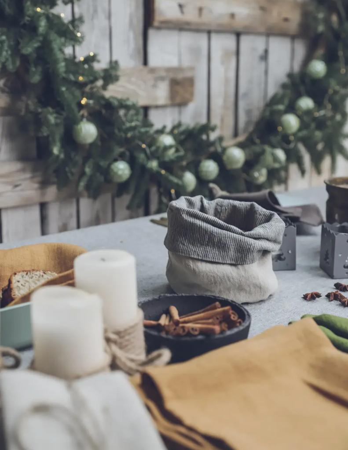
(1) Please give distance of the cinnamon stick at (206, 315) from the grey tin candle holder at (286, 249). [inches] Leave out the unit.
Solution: 13.3
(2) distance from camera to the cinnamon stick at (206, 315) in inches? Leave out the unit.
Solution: 38.4
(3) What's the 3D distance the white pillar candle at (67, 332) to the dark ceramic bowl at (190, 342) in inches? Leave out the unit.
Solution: 7.1
